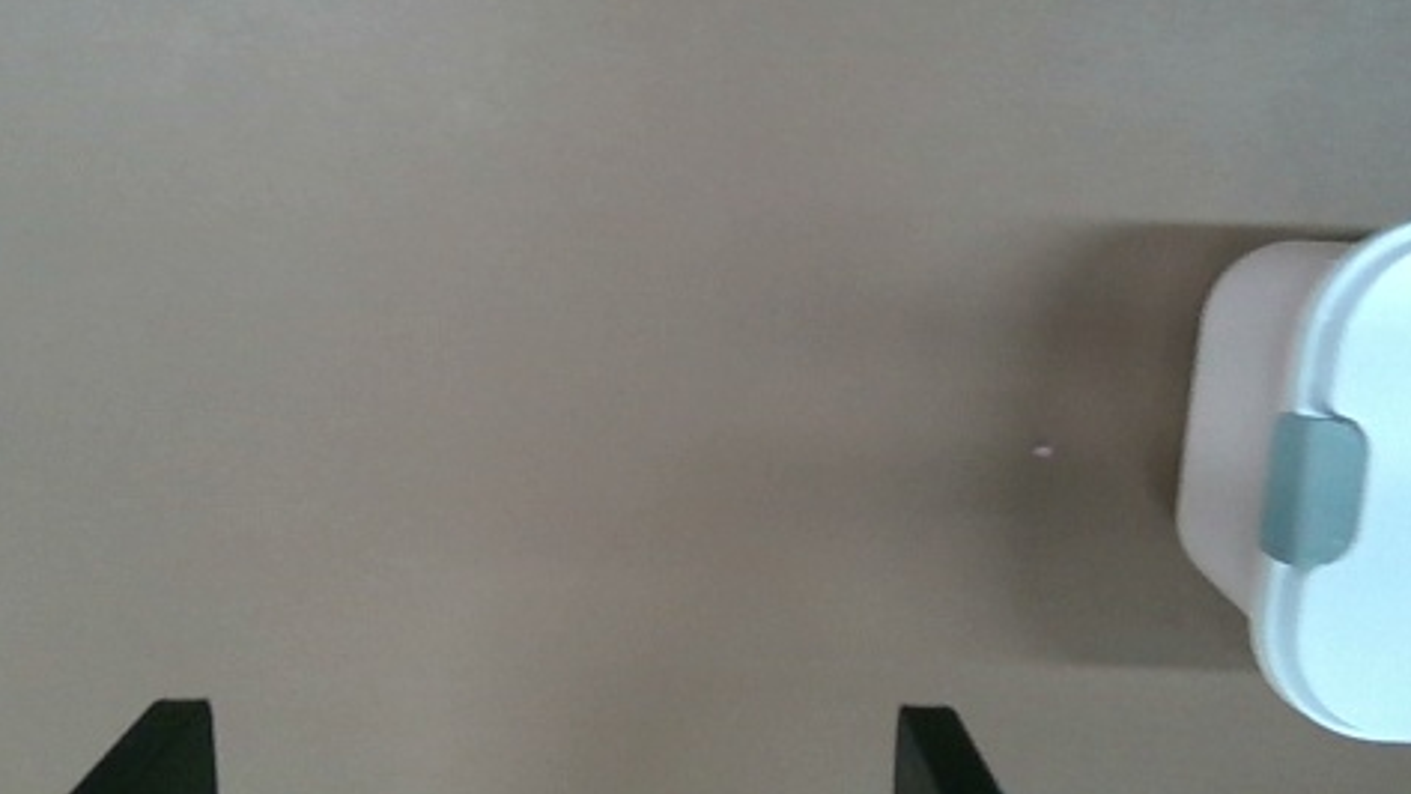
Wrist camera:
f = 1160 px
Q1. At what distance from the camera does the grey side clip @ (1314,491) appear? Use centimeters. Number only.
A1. 48.4

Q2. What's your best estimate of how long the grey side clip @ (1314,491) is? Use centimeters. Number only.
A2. 6.7

